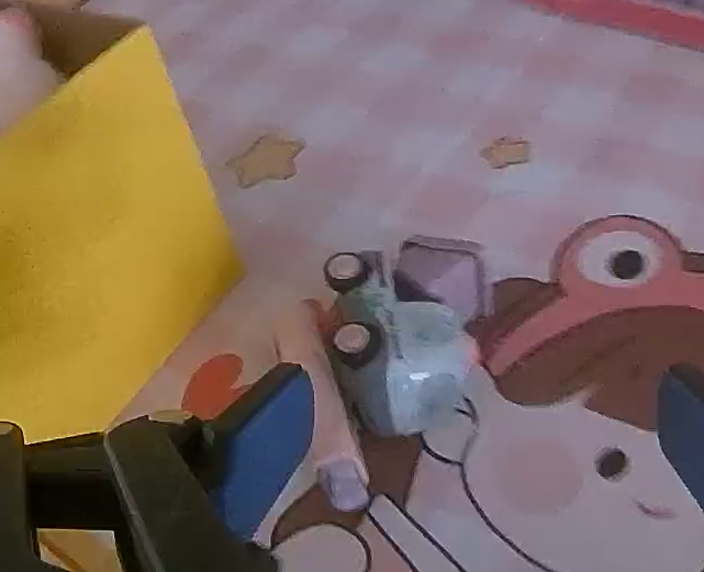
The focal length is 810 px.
Along the camera's viewing axis, the spot at <561, 94> is 366 millimetres out.
Looking through the camera, the spot at <174, 230> is about 290 millimetres away.
Of the spot at <42, 198> and the spot at <179, 318>, the more distant from the viewpoint is the spot at <179, 318>.
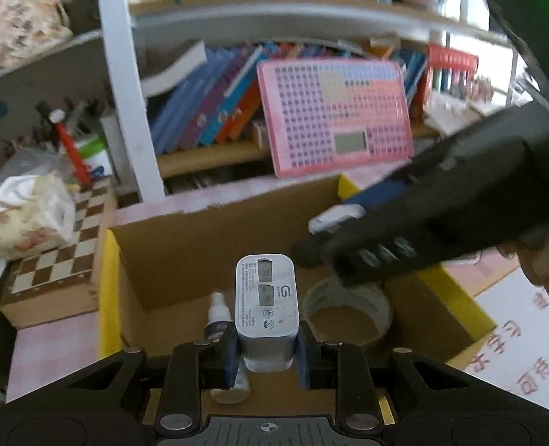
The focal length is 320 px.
Along the camera's viewing axis, the spot at <269, 165> is 645 millimetres out.
Looking through the camera, the spot at <281, 22> is about 652 millimetres away.
Of the spot at <277, 412> and the spot at <16, 206>, the more distant from the viewpoint is the spot at <16, 206>.
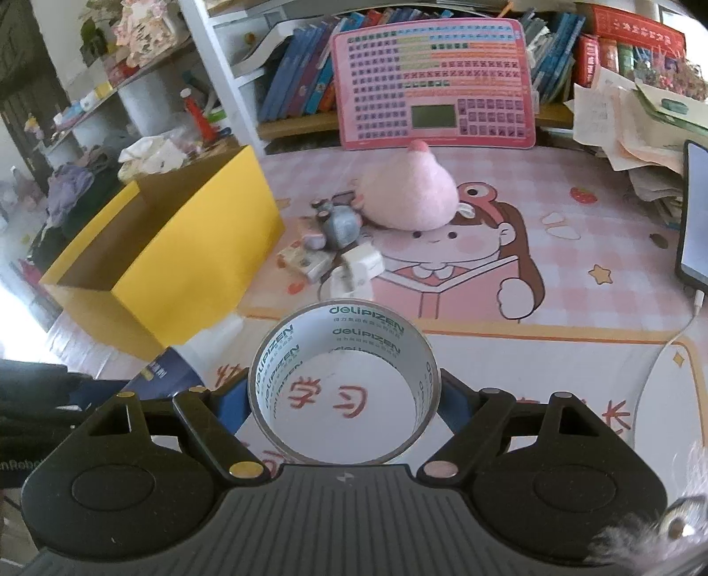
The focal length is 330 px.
Along the camera's viewing axis, the spot at <286, 209> is 436 millimetres out.
Looking through the camera, the spot at <417, 94> is about 436 millimetres away.
Of the spot at <572, 313> and the spot at <361, 113>, the more distant from the viewpoint is the spot at <361, 113>.
